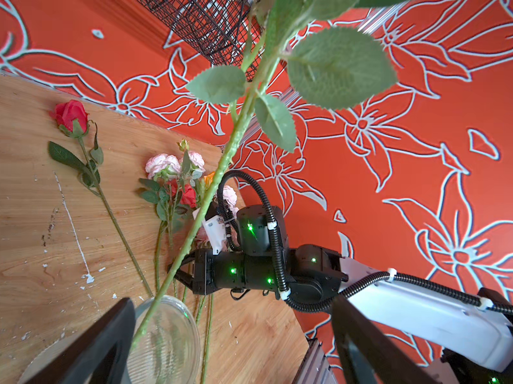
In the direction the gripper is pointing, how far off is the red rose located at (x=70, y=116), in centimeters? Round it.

That'd be 34 cm.

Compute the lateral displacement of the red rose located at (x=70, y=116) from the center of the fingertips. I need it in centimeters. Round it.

About 28 cm left, I think.

